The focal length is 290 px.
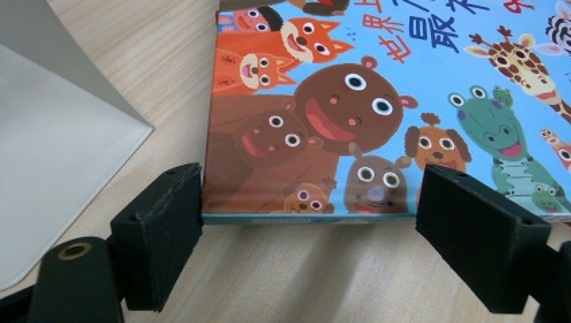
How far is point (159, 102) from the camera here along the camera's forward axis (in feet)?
0.486

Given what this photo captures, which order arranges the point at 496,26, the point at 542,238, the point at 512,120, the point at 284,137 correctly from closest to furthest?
the point at 542,238, the point at 284,137, the point at 512,120, the point at 496,26

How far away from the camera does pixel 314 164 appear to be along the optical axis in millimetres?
94

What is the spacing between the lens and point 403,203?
93mm

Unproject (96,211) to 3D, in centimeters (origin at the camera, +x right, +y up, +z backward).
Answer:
(-7.9, -2.1, -12.2)

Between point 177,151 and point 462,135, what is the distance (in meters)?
0.122

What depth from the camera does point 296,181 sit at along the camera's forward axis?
0.091 m

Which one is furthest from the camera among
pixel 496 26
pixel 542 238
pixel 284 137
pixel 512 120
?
pixel 496 26

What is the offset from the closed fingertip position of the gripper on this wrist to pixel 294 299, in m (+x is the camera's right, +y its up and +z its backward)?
(-0.006, -0.049, -0.006)

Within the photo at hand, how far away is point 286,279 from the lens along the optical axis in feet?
0.400

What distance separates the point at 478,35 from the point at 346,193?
12.8 centimetres

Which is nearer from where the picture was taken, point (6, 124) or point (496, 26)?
point (6, 124)

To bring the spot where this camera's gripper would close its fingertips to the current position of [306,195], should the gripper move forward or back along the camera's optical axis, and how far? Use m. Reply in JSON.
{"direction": "back", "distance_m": 0.024}

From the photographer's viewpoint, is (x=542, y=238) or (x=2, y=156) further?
(x=2, y=156)

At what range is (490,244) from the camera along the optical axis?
0.066 meters

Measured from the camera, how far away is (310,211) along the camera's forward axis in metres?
0.088

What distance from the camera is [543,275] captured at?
6.0 cm

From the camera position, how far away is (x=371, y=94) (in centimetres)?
11.2

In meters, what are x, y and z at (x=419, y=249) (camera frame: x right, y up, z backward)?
(0.063, -0.041, -0.136)

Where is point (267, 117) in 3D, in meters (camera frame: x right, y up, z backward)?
(-0.006, 0.015, -0.100)

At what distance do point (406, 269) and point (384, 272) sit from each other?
11 mm

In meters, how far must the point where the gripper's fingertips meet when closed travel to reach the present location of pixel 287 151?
0.023

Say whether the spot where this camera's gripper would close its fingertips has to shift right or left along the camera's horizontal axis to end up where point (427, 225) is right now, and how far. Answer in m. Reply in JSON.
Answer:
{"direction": "right", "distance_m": 0.033}

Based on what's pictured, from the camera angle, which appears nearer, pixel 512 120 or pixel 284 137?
pixel 284 137

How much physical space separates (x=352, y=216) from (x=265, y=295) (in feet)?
0.179

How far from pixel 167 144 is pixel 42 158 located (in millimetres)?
52

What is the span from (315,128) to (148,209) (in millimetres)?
59
